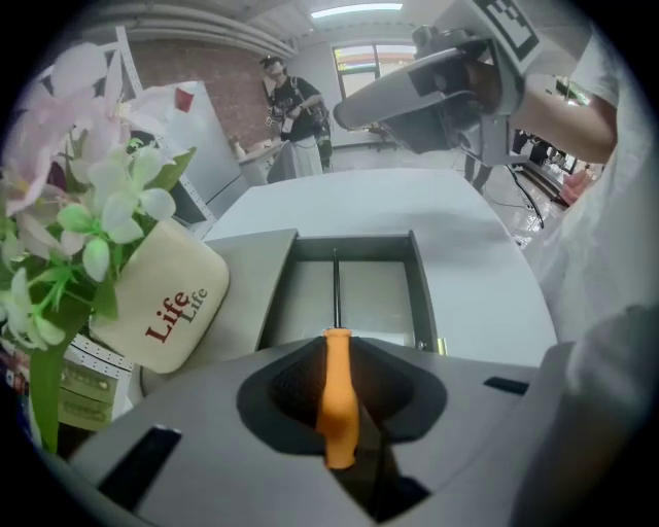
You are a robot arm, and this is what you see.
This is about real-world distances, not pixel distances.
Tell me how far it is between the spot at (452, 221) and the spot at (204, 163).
1323 millimeters.
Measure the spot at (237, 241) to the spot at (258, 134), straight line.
2846 millimeters.
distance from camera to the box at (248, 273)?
133 millimeters.
